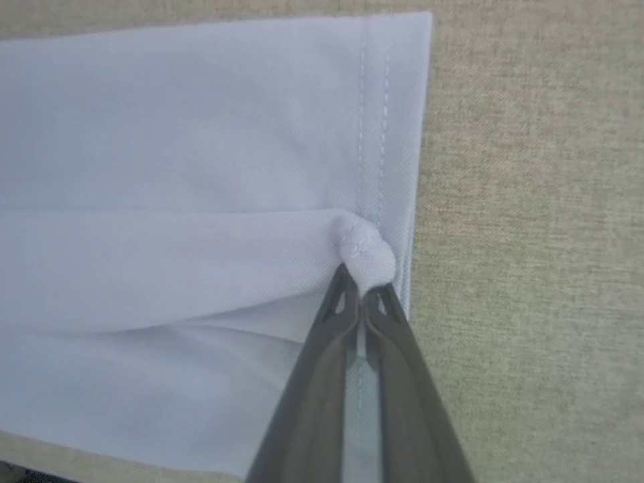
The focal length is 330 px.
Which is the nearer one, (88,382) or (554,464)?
(554,464)

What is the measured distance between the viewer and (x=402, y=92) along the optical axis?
0.102 meters

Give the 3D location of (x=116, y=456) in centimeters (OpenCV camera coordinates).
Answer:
(-8.9, 9.4, 14.9)

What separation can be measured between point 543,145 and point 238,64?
0.100 meters

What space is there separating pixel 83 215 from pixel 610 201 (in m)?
0.183

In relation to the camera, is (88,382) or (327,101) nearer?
(327,101)

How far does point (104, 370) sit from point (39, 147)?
0.093 m

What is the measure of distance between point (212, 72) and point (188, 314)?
0.281 ft

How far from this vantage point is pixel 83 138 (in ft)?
0.429

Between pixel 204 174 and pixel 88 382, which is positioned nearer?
pixel 204 174

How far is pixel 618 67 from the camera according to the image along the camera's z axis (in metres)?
0.090

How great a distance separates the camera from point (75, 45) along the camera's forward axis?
0.127 m

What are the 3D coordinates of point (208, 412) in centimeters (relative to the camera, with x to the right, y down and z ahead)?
(-4.3, 6.6, 13.2)

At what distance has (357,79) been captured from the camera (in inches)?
4.09

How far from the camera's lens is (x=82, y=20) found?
12.5cm

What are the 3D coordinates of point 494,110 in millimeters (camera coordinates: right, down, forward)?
(53, -40, 97)

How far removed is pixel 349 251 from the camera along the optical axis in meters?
0.101

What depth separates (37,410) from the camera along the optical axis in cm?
15.2

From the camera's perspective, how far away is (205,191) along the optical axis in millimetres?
121

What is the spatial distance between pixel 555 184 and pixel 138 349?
16.0 centimetres
